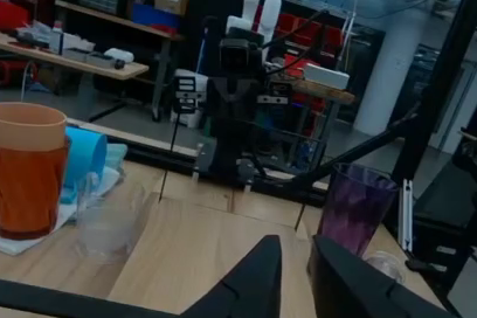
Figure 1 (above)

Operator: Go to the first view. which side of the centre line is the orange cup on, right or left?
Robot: Left
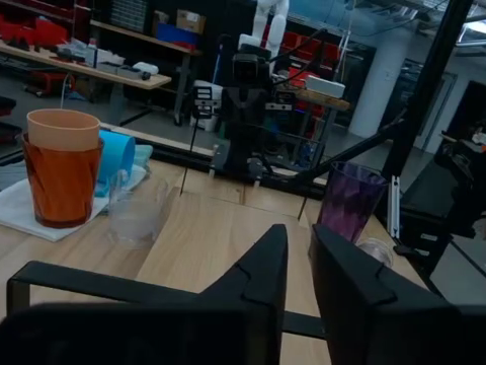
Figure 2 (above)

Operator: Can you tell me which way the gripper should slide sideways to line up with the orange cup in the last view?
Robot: Left
